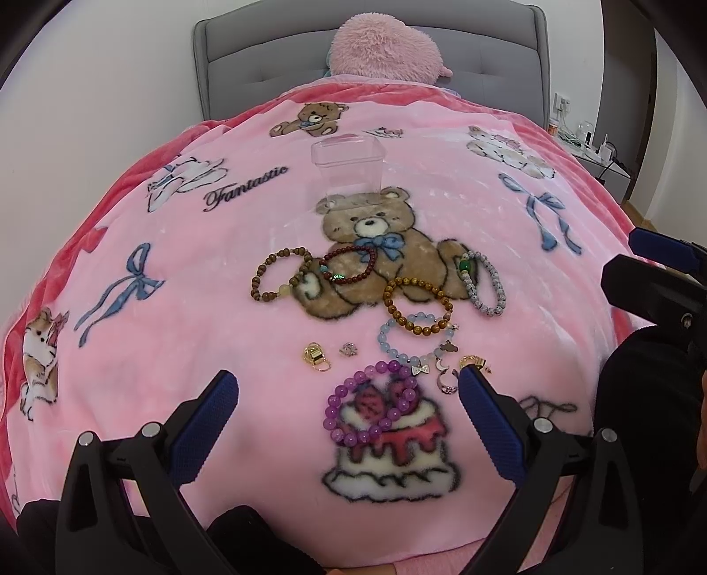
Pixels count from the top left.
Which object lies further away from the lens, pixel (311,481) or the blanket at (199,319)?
blanket at (199,319)
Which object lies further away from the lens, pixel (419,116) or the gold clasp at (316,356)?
pixel (419,116)
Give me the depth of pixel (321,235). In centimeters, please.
32.4
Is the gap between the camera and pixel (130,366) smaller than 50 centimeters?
yep
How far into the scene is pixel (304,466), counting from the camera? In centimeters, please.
16.5
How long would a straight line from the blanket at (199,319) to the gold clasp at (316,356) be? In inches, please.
5.3
